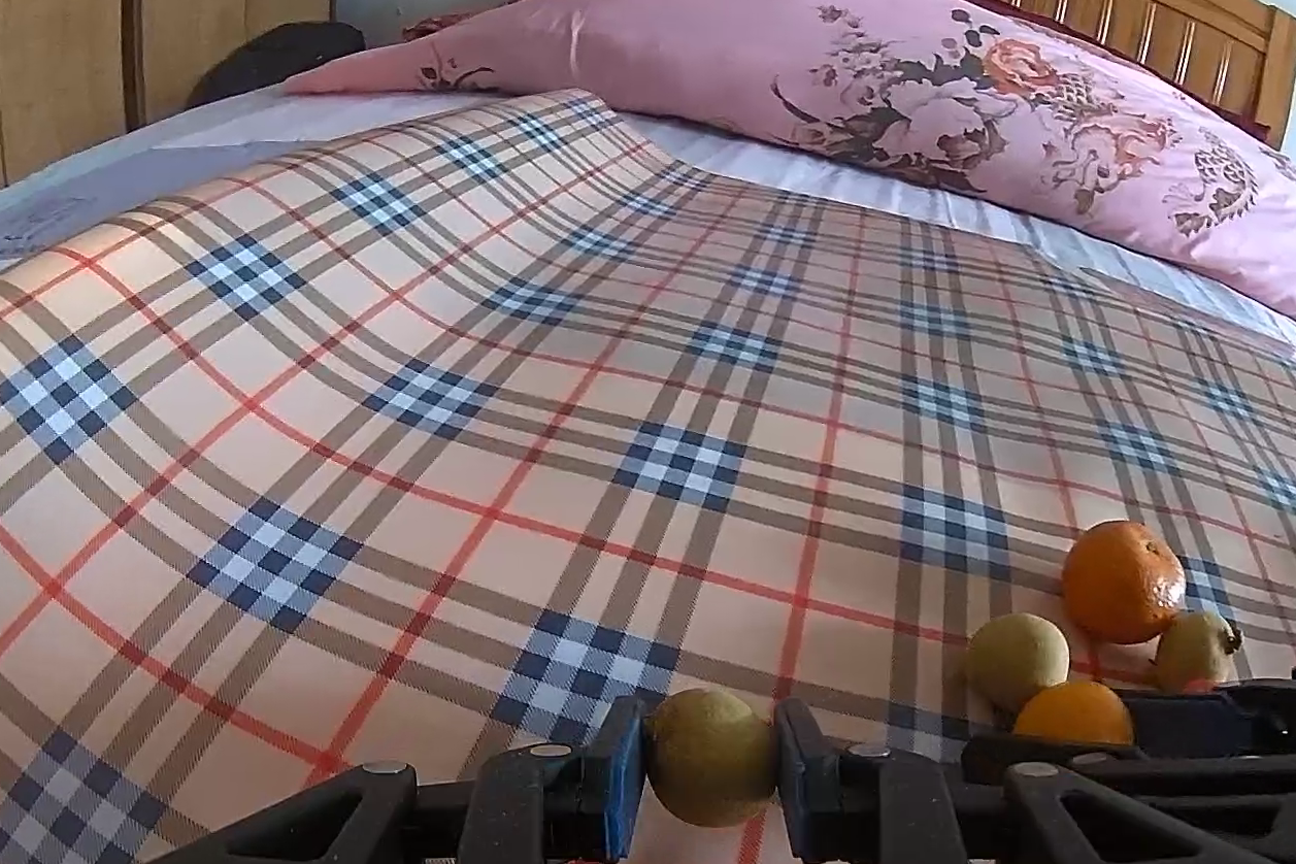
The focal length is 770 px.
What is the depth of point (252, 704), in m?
0.160
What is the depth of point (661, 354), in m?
0.324
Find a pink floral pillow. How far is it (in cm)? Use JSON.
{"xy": [797, 43], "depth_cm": 66.8}
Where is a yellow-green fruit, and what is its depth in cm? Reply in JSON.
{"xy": [710, 764], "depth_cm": 13.1}
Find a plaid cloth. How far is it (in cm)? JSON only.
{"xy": [447, 434], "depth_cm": 25.8}
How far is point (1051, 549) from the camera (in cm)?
26.1
